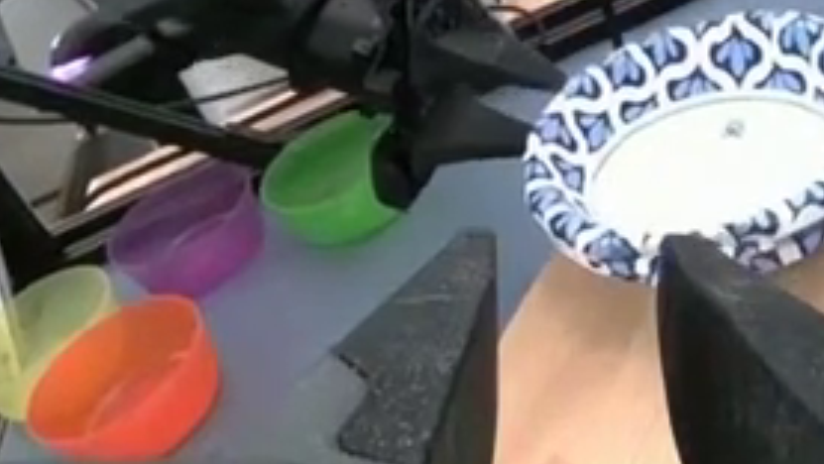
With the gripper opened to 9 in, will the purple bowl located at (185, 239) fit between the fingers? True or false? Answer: true
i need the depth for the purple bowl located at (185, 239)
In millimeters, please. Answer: 768 mm or so.
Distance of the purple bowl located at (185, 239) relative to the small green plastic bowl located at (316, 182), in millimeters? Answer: About 113 mm.
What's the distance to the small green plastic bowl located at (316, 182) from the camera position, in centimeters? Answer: About 77.2 cm from the camera.
